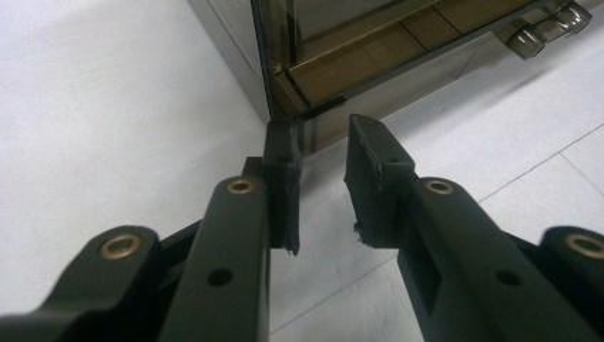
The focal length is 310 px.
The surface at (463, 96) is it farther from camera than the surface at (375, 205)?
Yes.
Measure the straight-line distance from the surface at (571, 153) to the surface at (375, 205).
Approx. 104 mm.
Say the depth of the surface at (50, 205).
Approx. 113 mm.
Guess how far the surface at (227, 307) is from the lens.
Approx. 44 mm.
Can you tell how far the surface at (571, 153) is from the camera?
Approx. 123 mm.
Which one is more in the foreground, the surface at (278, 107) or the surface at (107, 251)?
The surface at (107, 251).
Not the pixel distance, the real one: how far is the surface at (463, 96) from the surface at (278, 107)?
Approx. 88 mm.
